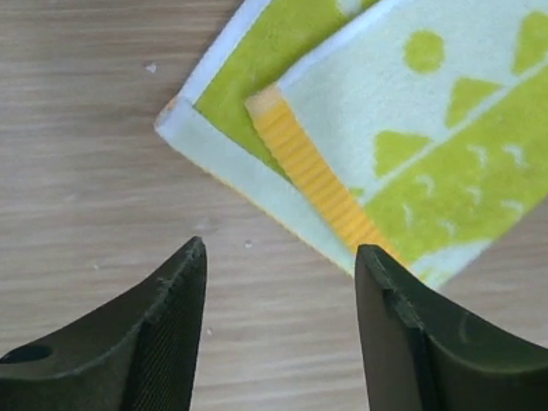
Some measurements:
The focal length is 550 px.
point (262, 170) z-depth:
0.206 metres
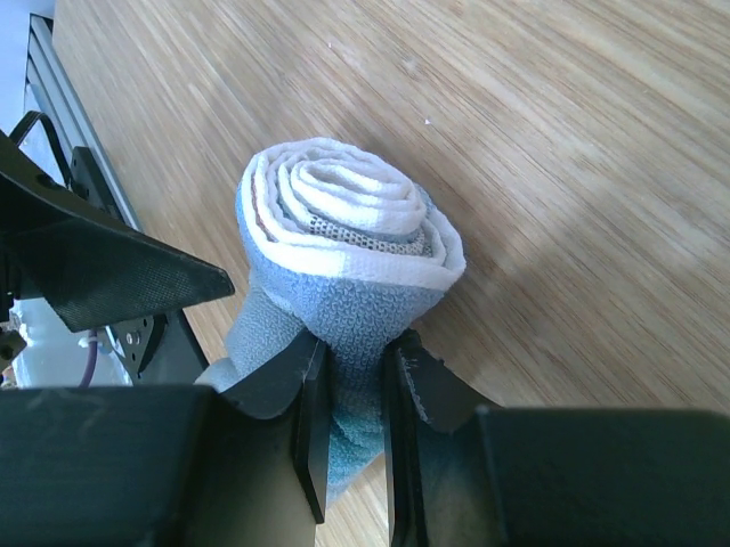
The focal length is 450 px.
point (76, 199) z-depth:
0.176 metres
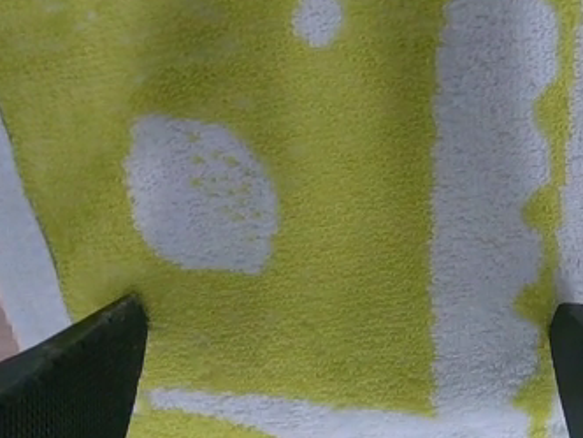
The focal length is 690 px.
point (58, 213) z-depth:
0.149 metres
